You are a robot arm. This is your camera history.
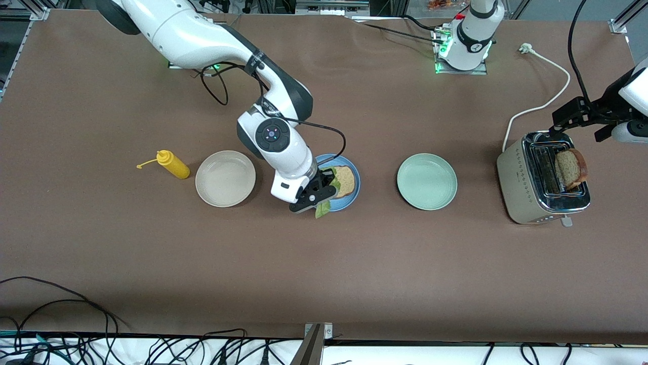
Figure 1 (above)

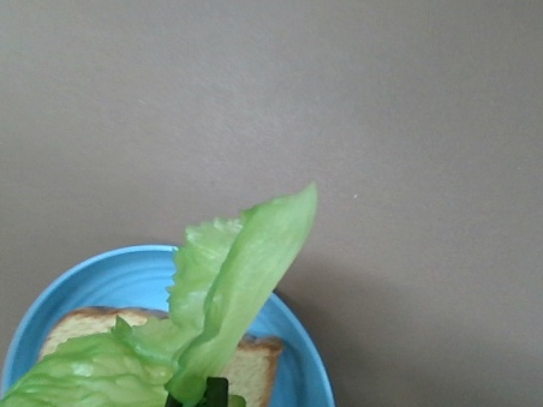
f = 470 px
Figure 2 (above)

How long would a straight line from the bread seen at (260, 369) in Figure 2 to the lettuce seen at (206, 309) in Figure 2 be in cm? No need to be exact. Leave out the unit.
12
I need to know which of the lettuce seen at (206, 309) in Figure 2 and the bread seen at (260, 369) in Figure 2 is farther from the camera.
bread
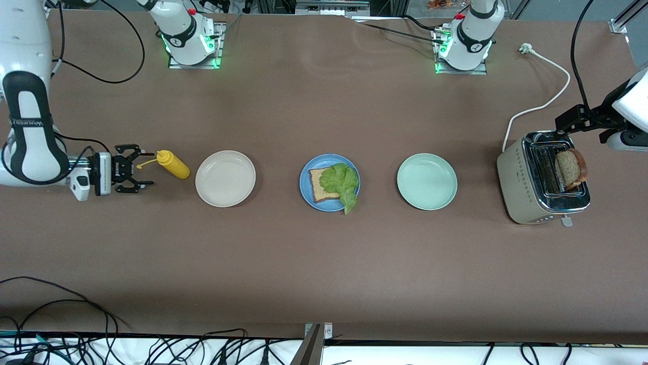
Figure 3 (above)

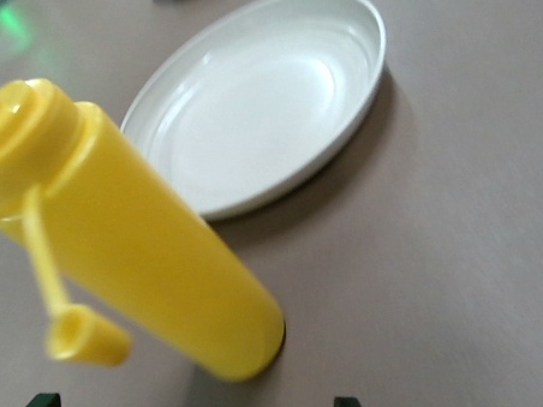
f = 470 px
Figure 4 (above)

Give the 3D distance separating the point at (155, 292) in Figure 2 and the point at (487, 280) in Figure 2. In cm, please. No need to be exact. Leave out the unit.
19
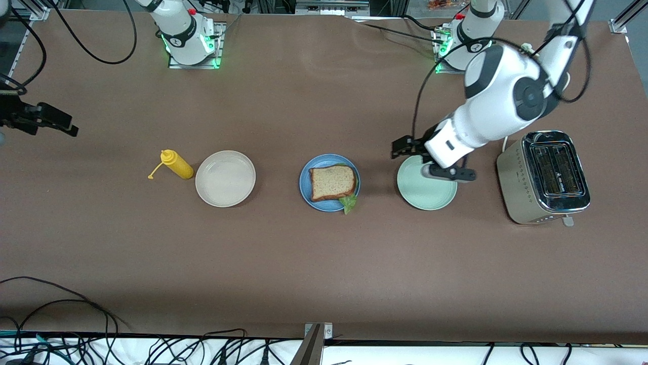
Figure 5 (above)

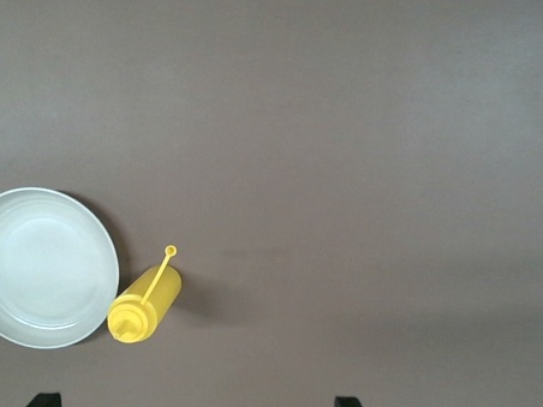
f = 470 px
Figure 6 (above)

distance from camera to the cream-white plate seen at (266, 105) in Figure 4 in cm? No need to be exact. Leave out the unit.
32
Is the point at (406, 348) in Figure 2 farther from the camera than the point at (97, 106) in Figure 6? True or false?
False.
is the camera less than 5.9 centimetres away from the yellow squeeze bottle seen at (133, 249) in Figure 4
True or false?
False.
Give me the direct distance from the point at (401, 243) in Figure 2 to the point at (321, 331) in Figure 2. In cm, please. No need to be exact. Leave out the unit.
7
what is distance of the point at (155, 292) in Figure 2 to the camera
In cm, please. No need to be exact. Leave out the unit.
27
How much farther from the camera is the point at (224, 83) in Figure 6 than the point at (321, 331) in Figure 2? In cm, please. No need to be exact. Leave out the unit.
27
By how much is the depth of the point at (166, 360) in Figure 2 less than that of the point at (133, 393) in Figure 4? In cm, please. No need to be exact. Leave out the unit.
8
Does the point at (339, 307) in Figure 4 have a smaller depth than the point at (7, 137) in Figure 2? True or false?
True.
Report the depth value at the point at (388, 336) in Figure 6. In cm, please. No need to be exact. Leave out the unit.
57
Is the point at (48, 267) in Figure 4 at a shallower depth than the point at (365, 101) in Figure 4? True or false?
True.
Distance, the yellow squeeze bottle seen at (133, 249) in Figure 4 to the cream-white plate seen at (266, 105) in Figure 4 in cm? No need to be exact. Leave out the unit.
20
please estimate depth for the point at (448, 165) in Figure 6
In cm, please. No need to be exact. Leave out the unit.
55
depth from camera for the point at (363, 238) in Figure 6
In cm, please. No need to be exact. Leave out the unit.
55
